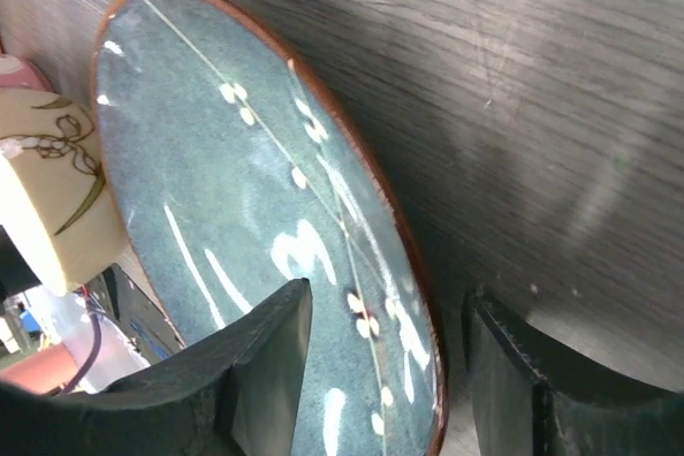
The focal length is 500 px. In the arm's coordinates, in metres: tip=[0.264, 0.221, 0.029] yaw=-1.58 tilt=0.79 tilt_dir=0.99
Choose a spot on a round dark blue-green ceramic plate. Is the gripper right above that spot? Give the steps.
Round dark blue-green ceramic plate: pixel (256, 202)
Spot straight below the gripper: (396, 284)
Offset right in the picture ≈ -0.075 m
Offset up in the picture ≈ 0.004 m
Picture right, in the arm's axes = (cos(yaw), sin(yaw)) = (cos(-1.58), sin(-1.58)) = (-0.009, -1.000)
Picture up, in the arm's axes = (-sin(yaw), cos(yaw)) = (1.000, -0.009)
Move = offset right × picture right + offset up × picture up = -0.075 × (-0.009, -1.000) + 0.004 × (1.000, -0.009) = (0.005, 0.075) m
Goal = tip + move = (0.264, 0.221) + (0.005, 0.075) = (0.269, 0.296) m
Distance to move = √(0.005² + 0.075²) = 0.075 m
Lined up (within 0.02 m)? 0.075 ≥ 0.02, so no
